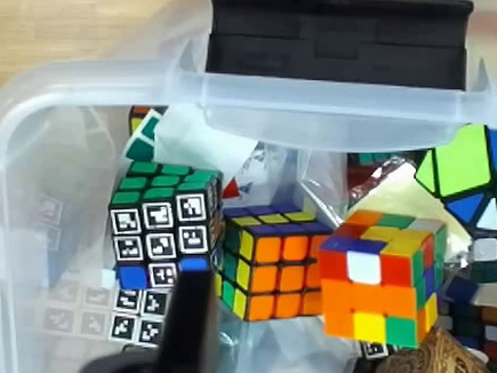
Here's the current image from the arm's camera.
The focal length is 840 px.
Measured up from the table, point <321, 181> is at 5 in.
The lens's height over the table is 23 in.
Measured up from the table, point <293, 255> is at 7 in.
